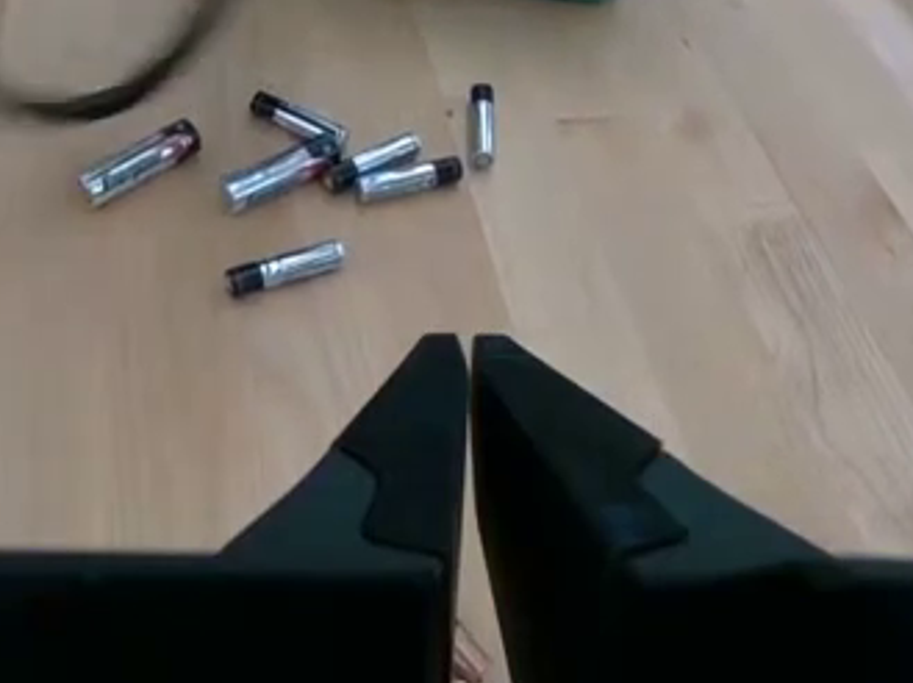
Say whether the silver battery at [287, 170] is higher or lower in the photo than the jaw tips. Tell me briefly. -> In the photo, the silver battery at [287, 170] appears higher than the jaw tips.
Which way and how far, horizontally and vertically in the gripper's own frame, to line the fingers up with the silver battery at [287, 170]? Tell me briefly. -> Move 4.9 centimetres to the left and 5.3 centimetres down.
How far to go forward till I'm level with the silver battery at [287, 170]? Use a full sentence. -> In the gripper's forward direction, the gap from the tips to the silver battery at [287, 170] measures 23.6 centimetres.
